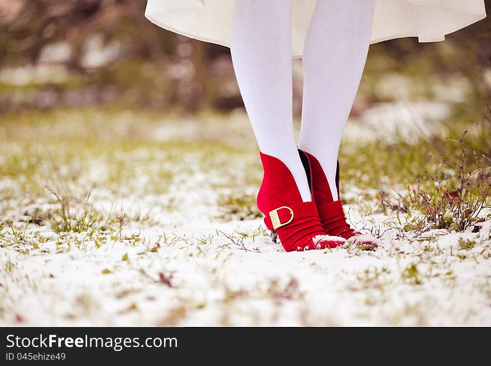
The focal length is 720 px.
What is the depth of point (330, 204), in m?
1.294
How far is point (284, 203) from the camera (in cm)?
124.8
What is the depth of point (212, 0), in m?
1.332
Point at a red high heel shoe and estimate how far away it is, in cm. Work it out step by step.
Location: (290, 211)
Opposite edges: (260, 153), (314, 249)
Size in the image = sqrt((314 - 260)^2 + (249 - 153)^2) = 110 px
Actual size ≈ 19.0 cm
Distance = focal length * actual size / size in the image = 720 * 19.0 / 110 = 124.4 cm
